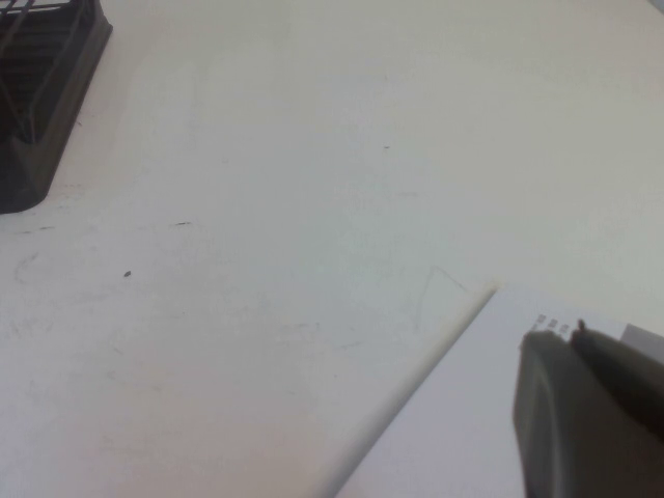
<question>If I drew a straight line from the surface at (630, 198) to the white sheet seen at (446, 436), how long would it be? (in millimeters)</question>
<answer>204 millimeters.</answer>
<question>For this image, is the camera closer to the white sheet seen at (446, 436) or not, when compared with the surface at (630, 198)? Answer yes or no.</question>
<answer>Yes.</answer>
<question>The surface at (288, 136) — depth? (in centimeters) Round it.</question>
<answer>43 centimeters.</answer>
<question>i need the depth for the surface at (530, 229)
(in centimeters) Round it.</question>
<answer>35 centimeters.</answer>
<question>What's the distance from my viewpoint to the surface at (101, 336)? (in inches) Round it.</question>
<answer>12 inches.</answer>
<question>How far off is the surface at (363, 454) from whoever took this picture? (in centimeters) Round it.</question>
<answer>24 centimeters.</answer>
